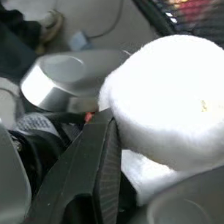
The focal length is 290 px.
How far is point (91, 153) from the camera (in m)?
0.07
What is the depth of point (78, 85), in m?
0.38
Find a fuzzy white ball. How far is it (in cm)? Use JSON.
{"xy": [176, 88], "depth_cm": 8.9}
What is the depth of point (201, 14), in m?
0.17
